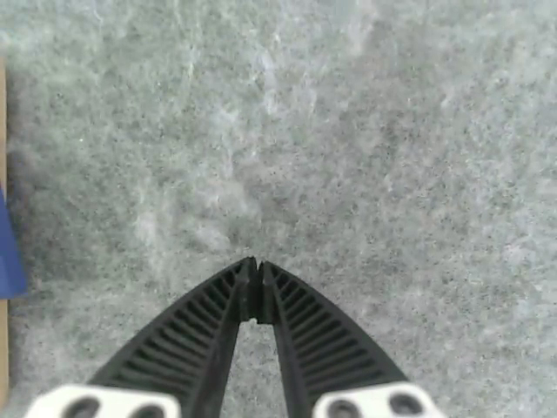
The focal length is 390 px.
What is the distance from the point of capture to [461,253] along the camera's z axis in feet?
0.520

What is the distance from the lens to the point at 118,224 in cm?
14.6

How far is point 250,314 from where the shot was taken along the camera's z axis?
120 mm

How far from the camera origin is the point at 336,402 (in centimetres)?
7.4

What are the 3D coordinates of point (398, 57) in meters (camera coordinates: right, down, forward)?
(0.044, -0.060, 0.155)

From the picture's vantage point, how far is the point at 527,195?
16.1 cm

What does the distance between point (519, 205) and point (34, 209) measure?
0.187 meters

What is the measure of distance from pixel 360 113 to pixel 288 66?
0.033 meters

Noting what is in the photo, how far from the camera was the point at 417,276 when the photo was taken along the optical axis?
0.514ft

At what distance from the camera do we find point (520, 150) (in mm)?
160

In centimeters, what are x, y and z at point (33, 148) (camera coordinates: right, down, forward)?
(-9.2, -2.2, 14.2)

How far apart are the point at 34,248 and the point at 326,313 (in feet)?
0.362

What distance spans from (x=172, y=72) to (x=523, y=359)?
7.09 inches

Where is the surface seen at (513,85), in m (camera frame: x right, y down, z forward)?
(0.092, -0.050, 0.160)

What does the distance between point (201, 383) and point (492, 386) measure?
0.134 m

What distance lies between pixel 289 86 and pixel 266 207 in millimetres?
47

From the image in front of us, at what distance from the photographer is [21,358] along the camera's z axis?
14.3cm

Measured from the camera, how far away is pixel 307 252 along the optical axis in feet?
0.500
